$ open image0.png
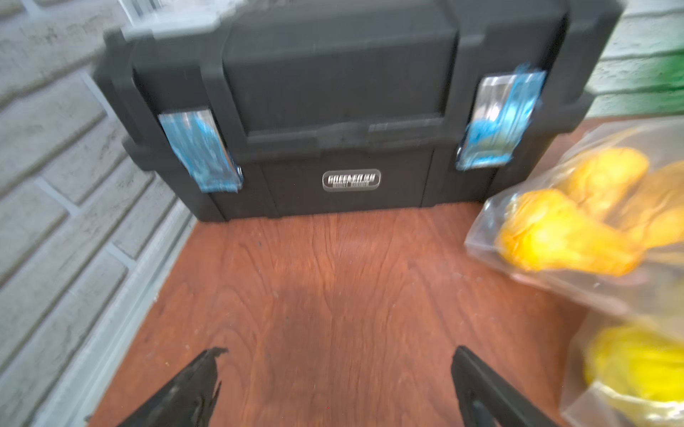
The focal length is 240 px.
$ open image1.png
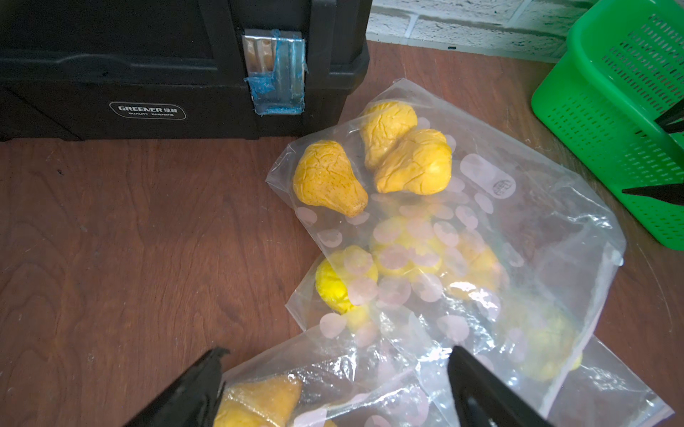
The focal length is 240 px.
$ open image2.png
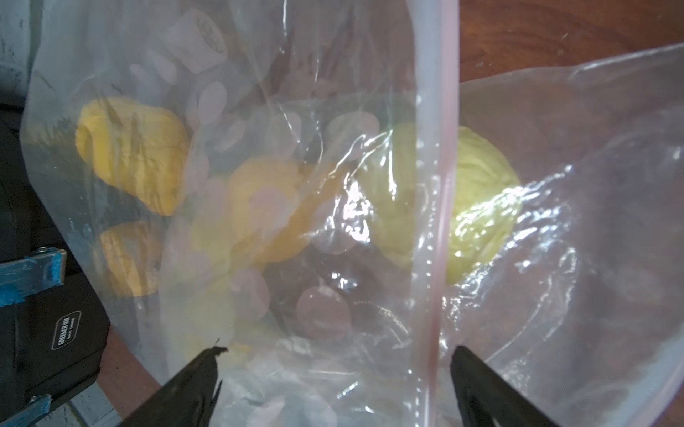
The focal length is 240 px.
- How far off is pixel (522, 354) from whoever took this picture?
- 6.1 inches
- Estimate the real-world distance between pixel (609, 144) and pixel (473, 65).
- 3.0 inches
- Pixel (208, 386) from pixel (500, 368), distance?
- 7.0 inches
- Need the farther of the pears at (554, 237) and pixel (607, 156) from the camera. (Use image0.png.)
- Pixel (607, 156)
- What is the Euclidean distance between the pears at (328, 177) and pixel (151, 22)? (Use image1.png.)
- 6.4 inches
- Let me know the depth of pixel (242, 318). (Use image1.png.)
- 9.7 inches
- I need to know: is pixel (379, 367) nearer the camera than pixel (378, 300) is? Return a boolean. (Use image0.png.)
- True
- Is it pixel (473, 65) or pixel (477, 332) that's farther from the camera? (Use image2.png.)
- Pixel (477, 332)
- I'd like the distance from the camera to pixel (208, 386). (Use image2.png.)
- 3.4 inches
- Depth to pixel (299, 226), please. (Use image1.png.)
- 11.1 inches
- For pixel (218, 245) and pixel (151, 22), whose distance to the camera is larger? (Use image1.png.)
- Pixel (218, 245)
